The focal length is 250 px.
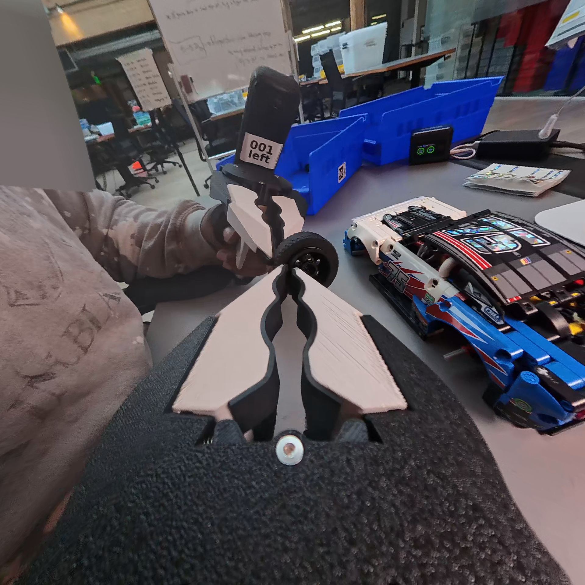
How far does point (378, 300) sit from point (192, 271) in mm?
259

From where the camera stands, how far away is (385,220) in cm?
28.4

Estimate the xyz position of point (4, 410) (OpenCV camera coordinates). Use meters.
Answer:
(-0.177, 0.073, 0.151)

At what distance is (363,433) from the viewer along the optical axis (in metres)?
0.06

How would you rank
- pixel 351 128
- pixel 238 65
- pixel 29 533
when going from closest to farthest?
1. pixel 29 533
2. pixel 351 128
3. pixel 238 65

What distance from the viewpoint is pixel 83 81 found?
4478 mm

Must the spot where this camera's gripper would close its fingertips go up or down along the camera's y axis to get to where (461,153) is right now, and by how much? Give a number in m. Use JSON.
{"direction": "up", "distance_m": 0.278}

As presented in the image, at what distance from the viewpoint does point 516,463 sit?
0.14m

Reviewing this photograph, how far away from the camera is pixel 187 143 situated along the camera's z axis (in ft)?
16.35

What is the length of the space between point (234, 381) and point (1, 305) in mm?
199

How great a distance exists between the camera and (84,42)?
438.9cm

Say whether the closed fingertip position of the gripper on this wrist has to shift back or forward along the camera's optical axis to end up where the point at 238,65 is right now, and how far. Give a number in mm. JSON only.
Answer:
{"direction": "forward", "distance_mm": 1757}

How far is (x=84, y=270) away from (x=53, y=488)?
17.5cm

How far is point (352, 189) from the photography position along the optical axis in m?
0.50

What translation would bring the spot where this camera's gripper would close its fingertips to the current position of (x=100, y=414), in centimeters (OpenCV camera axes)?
(-15.3, 11.2, 4.4)

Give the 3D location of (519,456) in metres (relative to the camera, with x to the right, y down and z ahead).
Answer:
(0.133, 0.096, 0.144)

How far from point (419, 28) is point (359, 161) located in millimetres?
6167

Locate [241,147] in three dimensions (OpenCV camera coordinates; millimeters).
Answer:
(-52, -148, 250)

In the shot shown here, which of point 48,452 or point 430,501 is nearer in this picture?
point 430,501

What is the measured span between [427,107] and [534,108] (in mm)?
4102

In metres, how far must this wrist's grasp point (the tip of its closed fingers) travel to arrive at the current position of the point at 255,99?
0.17

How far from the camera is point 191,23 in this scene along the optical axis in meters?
1.72

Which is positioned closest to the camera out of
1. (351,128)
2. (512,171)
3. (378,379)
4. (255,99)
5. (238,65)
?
(378,379)

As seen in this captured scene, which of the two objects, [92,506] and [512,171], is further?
[512,171]

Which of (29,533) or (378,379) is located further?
(29,533)

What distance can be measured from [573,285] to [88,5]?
7.31m

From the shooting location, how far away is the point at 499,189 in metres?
0.37
